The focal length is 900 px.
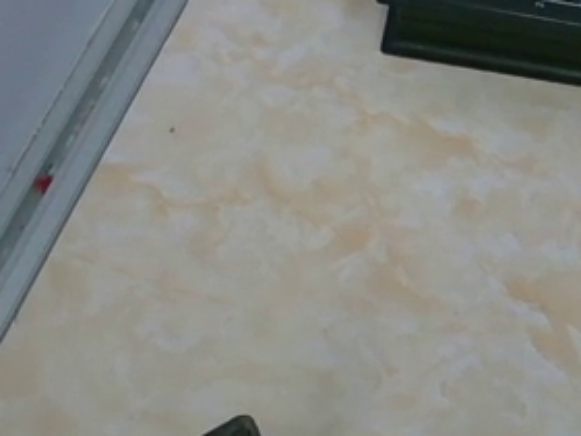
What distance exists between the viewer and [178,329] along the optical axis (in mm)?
385

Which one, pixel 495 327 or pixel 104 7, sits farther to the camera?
pixel 104 7

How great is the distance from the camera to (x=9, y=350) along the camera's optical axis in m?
0.393

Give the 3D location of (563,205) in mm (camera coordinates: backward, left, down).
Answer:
(-382, -118, -7)

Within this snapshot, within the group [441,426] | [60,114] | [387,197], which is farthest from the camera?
[60,114]

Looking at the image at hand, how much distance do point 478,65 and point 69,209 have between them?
190 mm

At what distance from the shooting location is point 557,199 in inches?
15.09

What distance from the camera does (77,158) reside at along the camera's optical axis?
1.446ft

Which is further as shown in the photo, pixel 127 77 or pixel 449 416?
pixel 127 77

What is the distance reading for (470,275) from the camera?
37.5 cm

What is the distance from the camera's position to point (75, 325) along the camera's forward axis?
393 mm

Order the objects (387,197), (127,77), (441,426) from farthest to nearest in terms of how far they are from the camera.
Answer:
1. (127,77)
2. (387,197)
3. (441,426)

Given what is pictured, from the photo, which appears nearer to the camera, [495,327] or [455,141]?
[495,327]

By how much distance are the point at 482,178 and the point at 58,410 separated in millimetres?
196

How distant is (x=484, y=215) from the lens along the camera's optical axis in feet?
1.265

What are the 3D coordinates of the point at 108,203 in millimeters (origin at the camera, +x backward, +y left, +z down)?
(-414, 73, -5)

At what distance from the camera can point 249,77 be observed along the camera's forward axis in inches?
16.95

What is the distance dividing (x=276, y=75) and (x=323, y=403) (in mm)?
155

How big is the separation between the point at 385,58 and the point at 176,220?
0.119 meters

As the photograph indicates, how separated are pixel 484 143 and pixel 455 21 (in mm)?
54

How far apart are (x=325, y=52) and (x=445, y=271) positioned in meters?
0.121

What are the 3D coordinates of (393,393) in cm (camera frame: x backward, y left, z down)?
(-35.9, -4.1, 7.0)

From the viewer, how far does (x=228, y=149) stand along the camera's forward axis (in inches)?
16.39
